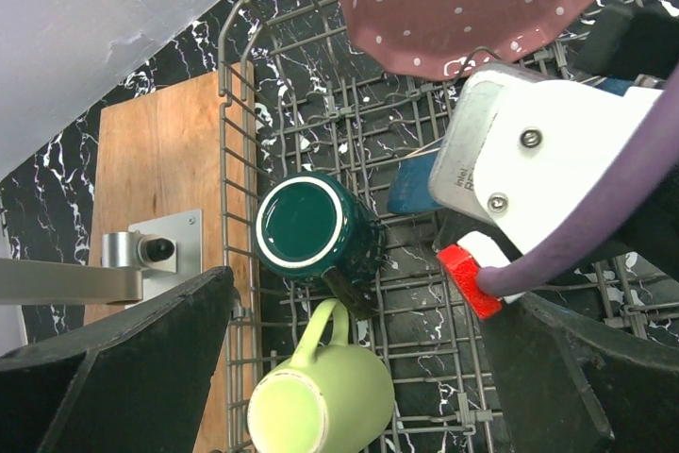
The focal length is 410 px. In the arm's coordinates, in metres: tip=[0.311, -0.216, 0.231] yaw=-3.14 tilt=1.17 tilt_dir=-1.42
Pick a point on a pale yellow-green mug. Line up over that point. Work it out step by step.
Pale yellow-green mug: at (320, 411)
Where the gripper would land: (434, 315)
Offset right in the image: about -0.054 m
Offset up in the image: about -0.061 m
Image right, in the arm's axes = (cos(yaw), sin(yaw)) = (cos(-3.14), sin(-3.14)) = (-1.000, -0.002)
Image up, in the arm's axes = (-sin(yaw), cos(yaw)) = (0.002, -1.000)
Move = offset right * image right + offset up * image up = -0.054 * (-1.000, -0.002) + (-0.061) * (0.002, -1.000) = (0.054, 0.061) m
Goal = tip + move = (0.311, -0.216) + (0.054, 0.061) = (0.365, -0.155) m
Distance to move = sqrt(0.054^2 + 0.061^2) = 0.081 m
Lined up already (within 0.02 m)? 0.081 >= 0.02, so no
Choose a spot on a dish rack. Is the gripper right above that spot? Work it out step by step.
Dish rack: at (341, 117)
Where the gripper would land: (434, 315)
Offset right in the image: about -0.084 m
Offset up in the image: about 0.198 m
Image right, in the arm's axes = (cos(yaw), sin(yaw)) = (cos(-3.14), sin(-3.14)) = (-1.000, -0.002)
Image up, in the arm's axes = (-sin(yaw), cos(yaw)) = (0.002, -1.000)
Move = offset right * image right + offset up * image up = -0.084 * (-1.000, -0.002) + 0.198 * (0.002, -1.000) = (0.084, -0.198) m
Goal = tip + move = (0.311, -0.216) + (0.084, -0.198) = (0.395, -0.414) m
Distance to move = sqrt(0.084^2 + (-0.198)^2) = 0.215 m
Lined up (within 0.02 m)? 0.215 >= 0.02, so no
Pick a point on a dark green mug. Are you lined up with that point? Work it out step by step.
Dark green mug: at (320, 233)
Where the gripper would land: (434, 315)
Offset right in the image: about -0.065 m
Offset up in the image: about 0.052 m
Image right, in the arm's axes = (cos(yaw), sin(yaw)) = (cos(-3.14), sin(-3.14)) = (-1.000, -0.002)
Image up, in the arm's axes = (-sin(yaw), cos(yaw)) = (0.002, -1.000)
Move = offset right * image right + offset up * image up = -0.065 * (-1.000, -0.002) + 0.052 * (0.002, -1.000) = (0.065, -0.052) m
Goal = tip + move = (0.311, -0.216) + (0.065, -0.052) = (0.376, -0.268) m
Distance to move = sqrt(0.065^2 + (-0.052)^2) = 0.083 m
Lined up (within 0.02 m)? 0.083 >= 0.02, so no
